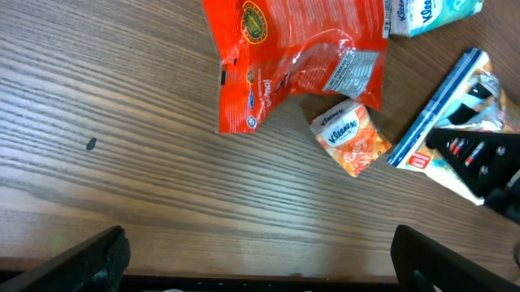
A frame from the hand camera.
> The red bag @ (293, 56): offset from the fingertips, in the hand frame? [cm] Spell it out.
two centimetres to the right, five centimetres up, twelve centimetres forward
